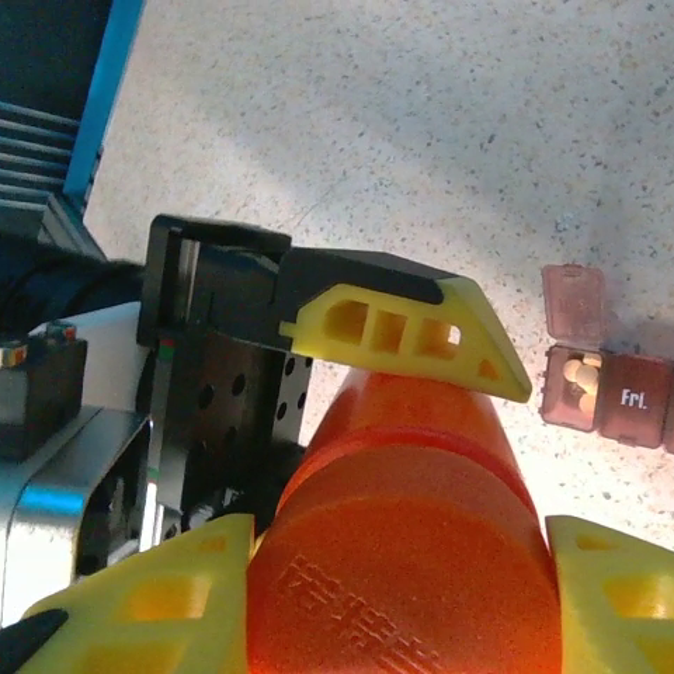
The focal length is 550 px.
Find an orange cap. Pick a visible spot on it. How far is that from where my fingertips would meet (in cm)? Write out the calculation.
Where the fingertips would meet: at (407, 546), depth ≈ 9.3 cm
Orange cap: at (402, 562), depth ≈ 7.1 cm
Forward = object depth - fingertip depth = 7.1 - 9.3 = -2.2 cm
Right of the fingertips ≈ -0.1 cm
Down from the fingertips ≈ -0.6 cm
Total distance = √(forward² + right² + down²) = √((-2.2)² + (-0.1)² + (-0.6)²) = 2.3 cm
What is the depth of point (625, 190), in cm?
26.0
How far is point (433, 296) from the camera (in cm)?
13.1
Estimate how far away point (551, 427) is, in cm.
28.7
